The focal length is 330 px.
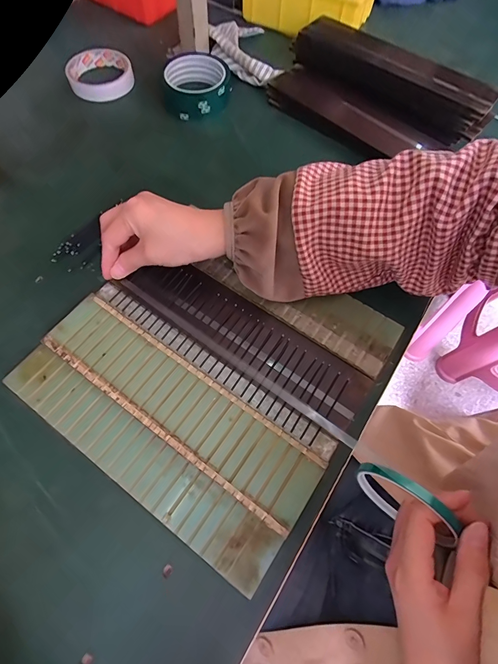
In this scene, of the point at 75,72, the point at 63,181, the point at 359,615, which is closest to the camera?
the point at 359,615

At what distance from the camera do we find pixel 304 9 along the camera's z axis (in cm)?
48.6

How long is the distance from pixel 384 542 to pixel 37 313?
0.411 metres

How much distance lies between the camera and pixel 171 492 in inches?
10.27

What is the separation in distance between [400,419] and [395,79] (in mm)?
417

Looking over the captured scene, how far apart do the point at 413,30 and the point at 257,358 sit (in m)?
0.656

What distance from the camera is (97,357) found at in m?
0.300

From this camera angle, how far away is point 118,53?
0.471 m

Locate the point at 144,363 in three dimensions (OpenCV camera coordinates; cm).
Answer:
(-9.4, 2.9, 29.9)

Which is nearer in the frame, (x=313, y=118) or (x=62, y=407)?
(x=62, y=407)

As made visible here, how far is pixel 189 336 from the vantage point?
12.29 inches

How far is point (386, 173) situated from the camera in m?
0.253

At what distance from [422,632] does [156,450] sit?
21.9cm

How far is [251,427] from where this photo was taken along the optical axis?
0.277m

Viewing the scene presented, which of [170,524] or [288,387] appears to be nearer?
[170,524]

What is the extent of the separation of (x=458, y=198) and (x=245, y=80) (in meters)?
0.382

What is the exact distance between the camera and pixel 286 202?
0.893ft

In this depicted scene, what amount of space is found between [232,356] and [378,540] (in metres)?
0.239

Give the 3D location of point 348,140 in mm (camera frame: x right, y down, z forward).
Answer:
(125, -241, 419)

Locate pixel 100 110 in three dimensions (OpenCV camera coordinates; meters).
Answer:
(-0.197, -0.294, 0.442)

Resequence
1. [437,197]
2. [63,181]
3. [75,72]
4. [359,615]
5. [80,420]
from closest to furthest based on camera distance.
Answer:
[437,197]
[80,420]
[359,615]
[63,181]
[75,72]

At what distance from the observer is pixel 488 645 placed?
0.181 m
